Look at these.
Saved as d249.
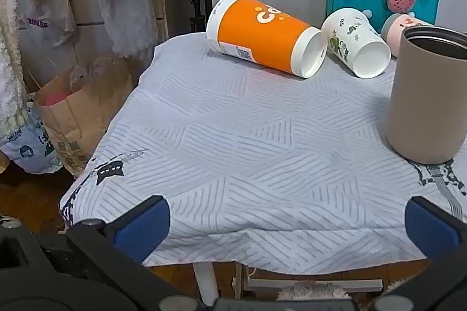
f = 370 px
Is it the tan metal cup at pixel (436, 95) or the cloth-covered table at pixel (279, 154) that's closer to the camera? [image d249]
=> The tan metal cup.
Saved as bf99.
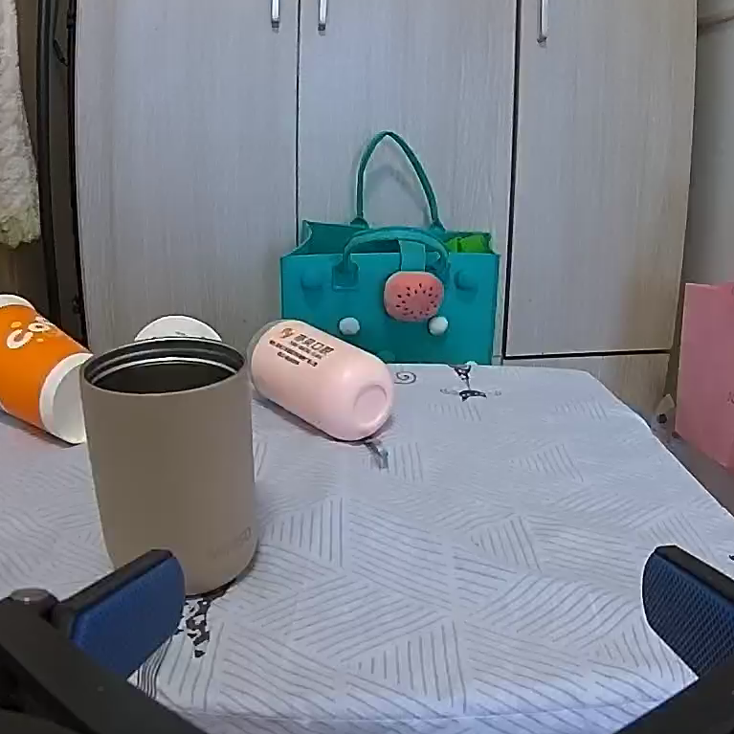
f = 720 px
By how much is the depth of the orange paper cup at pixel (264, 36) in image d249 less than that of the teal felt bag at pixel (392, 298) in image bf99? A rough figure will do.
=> 52 cm.
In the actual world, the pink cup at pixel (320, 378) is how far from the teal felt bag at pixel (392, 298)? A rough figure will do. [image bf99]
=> Roughly 49 cm.
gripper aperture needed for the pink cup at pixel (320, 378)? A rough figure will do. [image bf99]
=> Roughly 6 cm.
